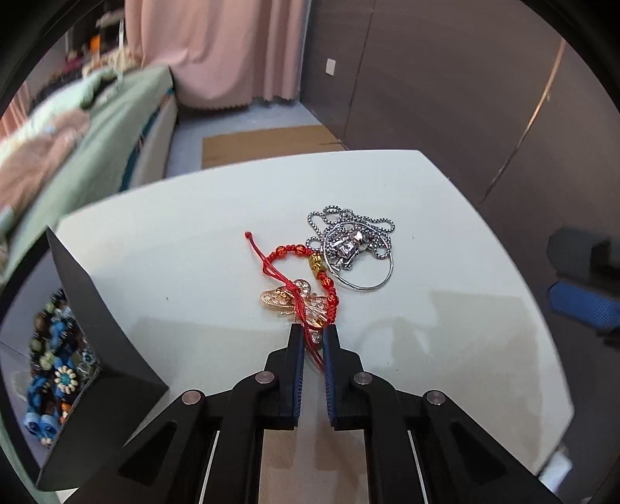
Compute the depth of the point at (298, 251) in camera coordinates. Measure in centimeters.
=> about 15.7 cm
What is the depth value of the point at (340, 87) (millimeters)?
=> about 901 mm
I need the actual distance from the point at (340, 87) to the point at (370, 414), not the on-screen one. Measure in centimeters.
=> about 125.2 cm
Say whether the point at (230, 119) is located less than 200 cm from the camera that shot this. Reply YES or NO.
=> YES
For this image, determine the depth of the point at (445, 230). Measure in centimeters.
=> about 18.6 cm
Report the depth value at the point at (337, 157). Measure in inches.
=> about 8.9 in
